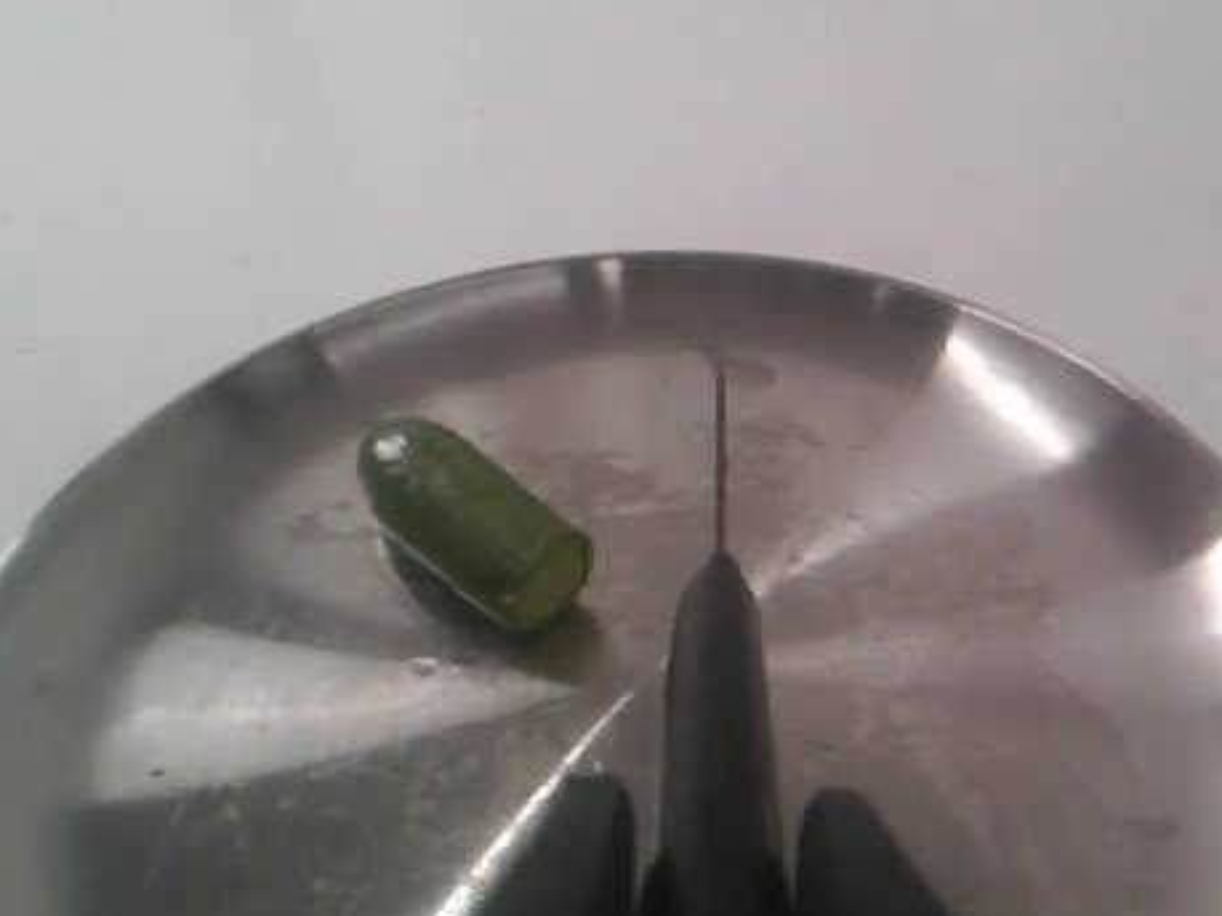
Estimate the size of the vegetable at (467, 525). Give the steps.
Real size ≈ 5.6 cm
Opposite edges: (362, 442), (573, 609)
Size in pixels = √((573 - 362)² + (609 - 442)²) = 269 px
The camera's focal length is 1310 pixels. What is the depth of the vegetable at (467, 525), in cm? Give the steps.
Depth = focal length · real size / size in pixels = 1310 · 5.6 / 269 = 27.3 cm
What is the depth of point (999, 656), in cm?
25.5
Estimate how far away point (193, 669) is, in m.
0.258
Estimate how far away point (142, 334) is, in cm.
34.6
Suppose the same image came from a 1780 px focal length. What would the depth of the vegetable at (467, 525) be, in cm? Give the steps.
Depth = focal length · real size / size in pixels = 1780 · 5.6 / 269 = 37.1 cm
